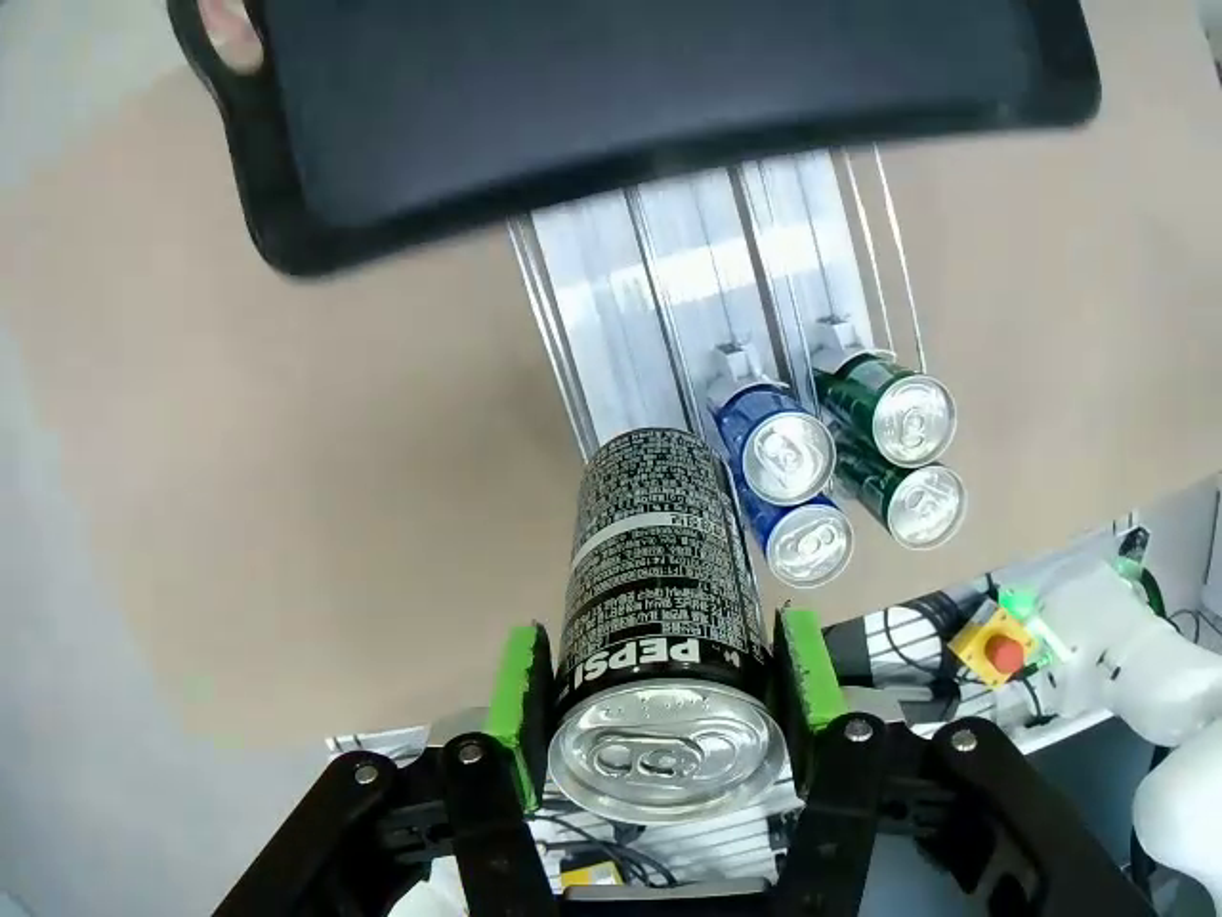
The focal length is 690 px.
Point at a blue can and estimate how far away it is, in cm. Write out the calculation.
Pixel: (783, 449)
Edge pixels: (741, 472), (811, 415)
Apparent size = √((811 − 741)² + (472 − 415)²) = 90 px
True size ≈ 4.8 cm
Depth = focal length × true size / apparent size = 690 × 4.8 / 90 = 36.8 cm
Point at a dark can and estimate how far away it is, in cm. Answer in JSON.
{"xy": [669, 736], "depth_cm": 12.7}
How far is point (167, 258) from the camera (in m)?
0.453
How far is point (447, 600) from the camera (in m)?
0.540
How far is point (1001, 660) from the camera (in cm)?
61.7
